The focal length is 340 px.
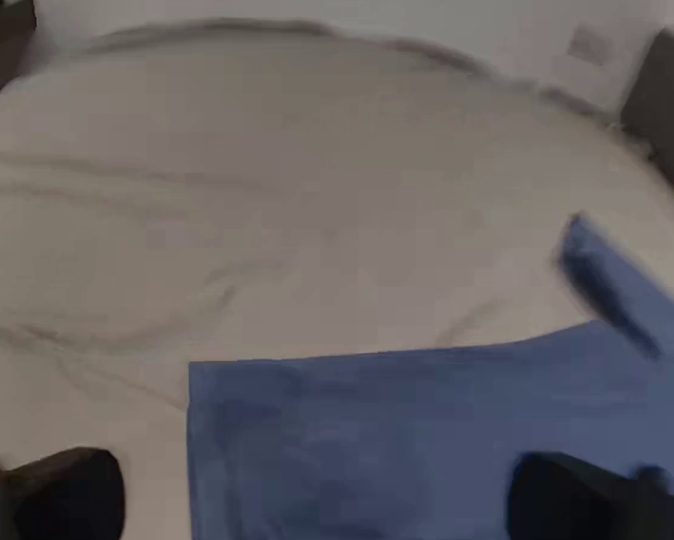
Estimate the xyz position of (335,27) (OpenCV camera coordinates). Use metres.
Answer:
(0.003, -0.753, 0.896)

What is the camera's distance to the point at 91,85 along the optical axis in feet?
1.532

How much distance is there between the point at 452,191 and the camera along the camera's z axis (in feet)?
1.122

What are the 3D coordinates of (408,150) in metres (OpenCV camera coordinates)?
(0.085, -0.142, 0.387)

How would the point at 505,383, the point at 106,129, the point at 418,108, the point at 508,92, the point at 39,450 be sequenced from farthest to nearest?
the point at 508,92, the point at 418,108, the point at 106,129, the point at 505,383, the point at 39,450

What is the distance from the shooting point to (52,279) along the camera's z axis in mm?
204

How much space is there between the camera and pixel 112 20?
80.6cm

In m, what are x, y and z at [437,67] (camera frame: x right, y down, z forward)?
(0.245, -0.488, 0.716)

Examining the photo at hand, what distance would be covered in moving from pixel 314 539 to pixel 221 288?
163 mm

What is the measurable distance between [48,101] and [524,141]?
0.838m

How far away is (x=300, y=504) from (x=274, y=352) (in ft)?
0.292

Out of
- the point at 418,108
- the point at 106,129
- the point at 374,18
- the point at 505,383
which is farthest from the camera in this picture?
the point at 374,18

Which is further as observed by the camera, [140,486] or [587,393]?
[587,393]

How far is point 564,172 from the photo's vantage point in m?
0.445

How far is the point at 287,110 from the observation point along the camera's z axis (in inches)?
16.57

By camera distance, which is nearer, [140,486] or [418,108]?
[140,486]

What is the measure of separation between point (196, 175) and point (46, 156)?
231 millimetres

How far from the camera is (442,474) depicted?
0.520 ft

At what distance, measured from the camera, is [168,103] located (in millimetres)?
412

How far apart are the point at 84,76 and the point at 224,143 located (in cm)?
49.4

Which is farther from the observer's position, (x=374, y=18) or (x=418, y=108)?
(x=374, y=18)

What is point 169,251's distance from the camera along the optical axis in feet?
0.783

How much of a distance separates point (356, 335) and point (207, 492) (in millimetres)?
127
